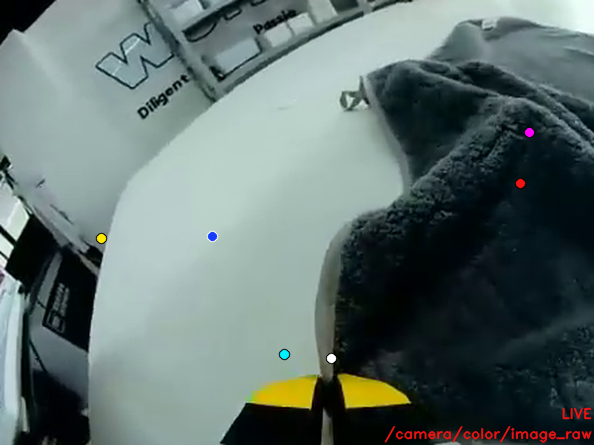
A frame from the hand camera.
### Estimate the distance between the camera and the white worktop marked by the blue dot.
28 centimeters

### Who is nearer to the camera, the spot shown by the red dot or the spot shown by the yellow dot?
the spot shown by the red dot

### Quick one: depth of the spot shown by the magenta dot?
10 centimeters

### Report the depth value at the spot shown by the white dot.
11 centimeters

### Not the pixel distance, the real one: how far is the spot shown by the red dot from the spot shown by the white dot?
12 centimeters

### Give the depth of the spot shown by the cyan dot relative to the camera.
15 centimeters

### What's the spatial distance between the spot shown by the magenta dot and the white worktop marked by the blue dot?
27 centimeters

